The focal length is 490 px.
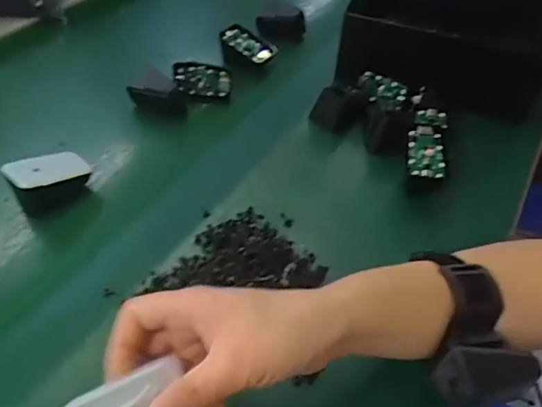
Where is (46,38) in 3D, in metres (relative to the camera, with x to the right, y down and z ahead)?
(-0.321, -0.236, 0.702)

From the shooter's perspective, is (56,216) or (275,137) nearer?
(56,216)

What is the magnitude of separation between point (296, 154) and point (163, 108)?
159 millimetres

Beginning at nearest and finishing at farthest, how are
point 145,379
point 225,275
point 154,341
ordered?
point 145,379, point 154,341, point 225,275

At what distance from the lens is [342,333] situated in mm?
265

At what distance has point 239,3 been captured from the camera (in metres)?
1.284

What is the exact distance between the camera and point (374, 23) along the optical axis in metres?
0.536

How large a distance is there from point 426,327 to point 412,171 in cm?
19.3

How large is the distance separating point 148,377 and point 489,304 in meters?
0.205

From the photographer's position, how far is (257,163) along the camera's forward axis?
0.563 metres

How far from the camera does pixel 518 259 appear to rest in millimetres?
335

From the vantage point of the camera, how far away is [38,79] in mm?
726

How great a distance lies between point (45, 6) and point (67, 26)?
4.0 cm

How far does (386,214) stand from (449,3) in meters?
0.277

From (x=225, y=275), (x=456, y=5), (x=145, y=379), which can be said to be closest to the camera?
(x=145, y=379)

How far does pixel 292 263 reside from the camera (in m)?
0.404

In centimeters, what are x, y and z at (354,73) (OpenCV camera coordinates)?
(10.5, -16.3, 61.5)

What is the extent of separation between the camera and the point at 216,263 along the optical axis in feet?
1.320

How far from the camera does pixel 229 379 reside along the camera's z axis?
0.240 metres

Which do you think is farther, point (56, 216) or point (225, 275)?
point (56, 216)

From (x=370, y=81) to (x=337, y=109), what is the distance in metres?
0.057

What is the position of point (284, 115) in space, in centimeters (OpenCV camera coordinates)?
(1.7, -10.7, 59.3)

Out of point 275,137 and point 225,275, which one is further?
point 275,137
